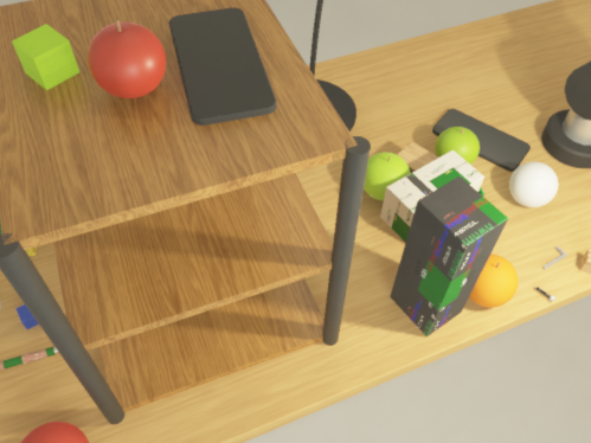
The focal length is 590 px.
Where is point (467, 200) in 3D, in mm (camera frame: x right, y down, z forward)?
(191, -23, 659)

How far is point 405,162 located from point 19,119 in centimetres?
57.0

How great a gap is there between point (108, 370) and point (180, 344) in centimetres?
9.4

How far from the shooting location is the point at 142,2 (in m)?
0.618

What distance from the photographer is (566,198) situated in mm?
945

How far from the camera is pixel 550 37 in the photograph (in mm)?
1201

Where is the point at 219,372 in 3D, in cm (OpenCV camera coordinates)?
(-9.6, 19.1, 74.8)

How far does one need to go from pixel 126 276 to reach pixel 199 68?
0.234 metres

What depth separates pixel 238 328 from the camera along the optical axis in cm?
78.4

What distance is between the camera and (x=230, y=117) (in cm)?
50.8

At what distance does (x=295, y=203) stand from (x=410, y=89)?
1.689 feet

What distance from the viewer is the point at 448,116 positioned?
104.3cm

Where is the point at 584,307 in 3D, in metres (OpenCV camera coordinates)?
(0.920, 0.273, 1.888)

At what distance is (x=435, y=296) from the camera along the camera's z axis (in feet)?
2.380

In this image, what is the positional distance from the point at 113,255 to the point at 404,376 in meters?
1.286

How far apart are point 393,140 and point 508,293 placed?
351 mm

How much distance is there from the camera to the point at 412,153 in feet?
3.092

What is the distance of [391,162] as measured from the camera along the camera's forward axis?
0.890 m
